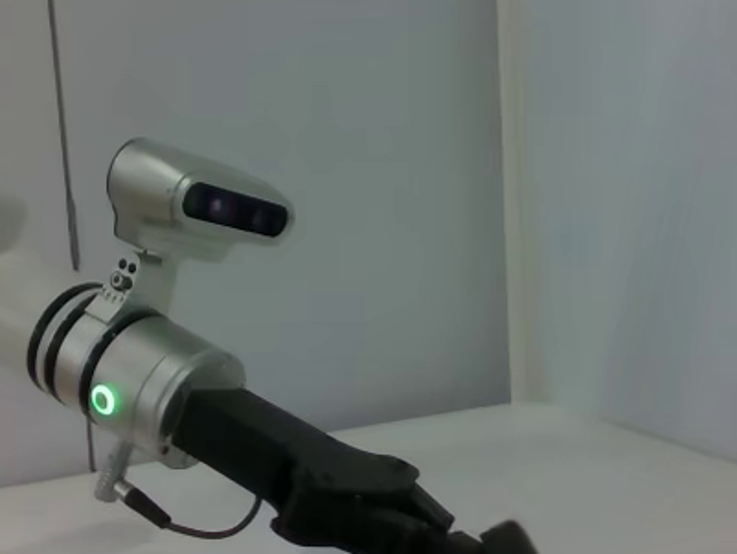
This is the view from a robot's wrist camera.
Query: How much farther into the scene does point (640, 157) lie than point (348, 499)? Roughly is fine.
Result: 37 centimeters
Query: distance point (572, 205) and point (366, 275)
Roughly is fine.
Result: 17 centimeters
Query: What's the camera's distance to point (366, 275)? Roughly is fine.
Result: 89 centimeters
